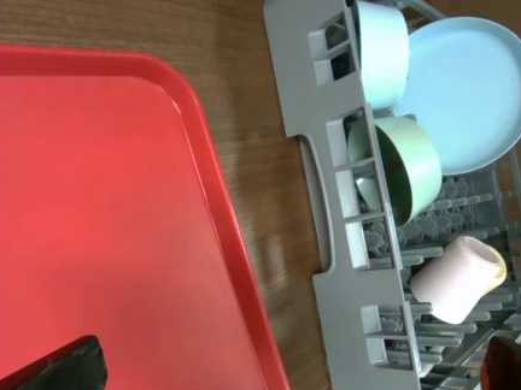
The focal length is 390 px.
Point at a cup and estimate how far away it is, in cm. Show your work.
Position in the image: (450, 283)
Endpoints: (438, 257), (480, 298)
Size in the image = sqrt((480 - 438)**2 + (298 - 257)**2) = 59 px
Physical size ~ 6.3 cm
Depth = focal length * physical size / size in the image = 390 * 6.3 / 59 = 41.6 cm
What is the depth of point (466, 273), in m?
0.42
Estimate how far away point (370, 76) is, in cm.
36.4
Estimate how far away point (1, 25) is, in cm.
25.2
